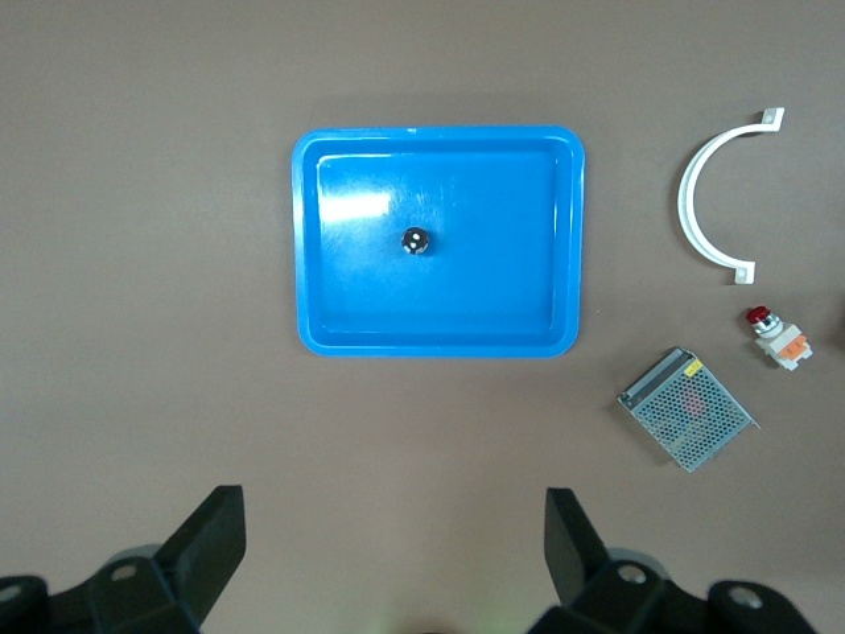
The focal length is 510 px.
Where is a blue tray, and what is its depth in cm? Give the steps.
Position in the image: (306, 264)
Endpoints: (295, 241), (581, 241)
Apparent size = 581 - 295 = 286 px
Actual size ≈ 33.4 cm
Distance = focal length × actual size / apparent size = 510 × 33.4 / 286 = 59.6 cm
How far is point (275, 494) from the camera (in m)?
0.681
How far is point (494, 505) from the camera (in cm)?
67.2
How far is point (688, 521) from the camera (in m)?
0.666
